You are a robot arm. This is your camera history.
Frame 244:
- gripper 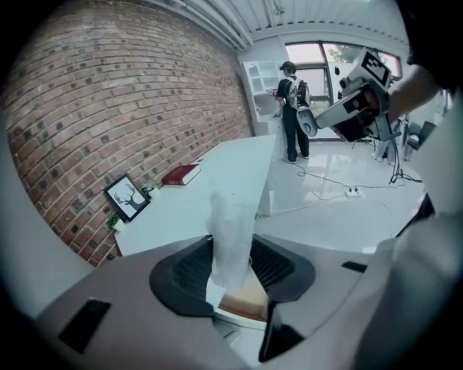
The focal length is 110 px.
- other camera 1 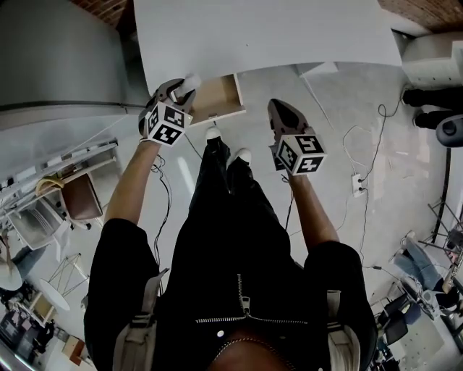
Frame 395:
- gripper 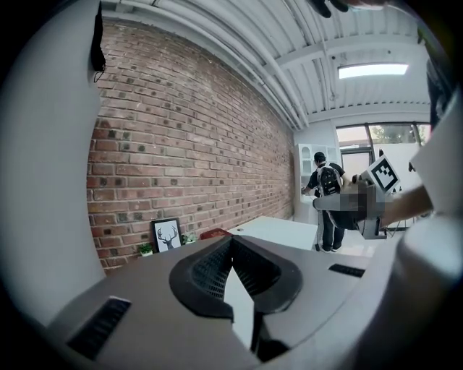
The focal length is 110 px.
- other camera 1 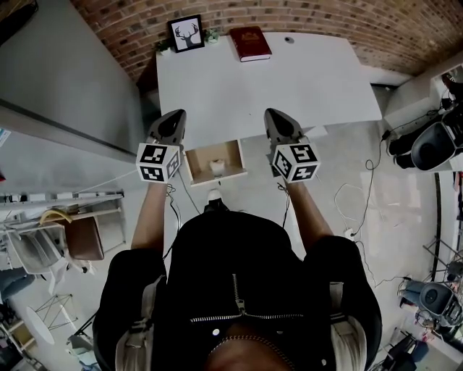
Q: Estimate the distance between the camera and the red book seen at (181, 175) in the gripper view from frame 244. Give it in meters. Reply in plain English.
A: Maybe 0.57 m.
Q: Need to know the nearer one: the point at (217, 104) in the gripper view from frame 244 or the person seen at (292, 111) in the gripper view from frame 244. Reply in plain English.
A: The nearer one is the point at (217, 104) in the gripper view from frame 244.
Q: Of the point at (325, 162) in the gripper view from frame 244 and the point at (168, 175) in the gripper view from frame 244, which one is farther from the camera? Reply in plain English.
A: The point at (325, 162) in the gripper view from frame 244, it's more distant.
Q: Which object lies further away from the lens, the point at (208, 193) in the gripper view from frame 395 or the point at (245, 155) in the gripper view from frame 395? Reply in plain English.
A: That would be the point at (245, 155) in the gripper view from frame 395.
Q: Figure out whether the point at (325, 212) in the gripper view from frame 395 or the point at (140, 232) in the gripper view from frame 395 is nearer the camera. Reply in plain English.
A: It looks like the point at (140, 232) in the gripper view from frame 395 is nearer.
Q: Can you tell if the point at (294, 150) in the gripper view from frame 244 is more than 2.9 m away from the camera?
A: no
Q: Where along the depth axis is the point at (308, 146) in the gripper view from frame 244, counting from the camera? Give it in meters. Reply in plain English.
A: It's roughly 1.66 m from the lens.
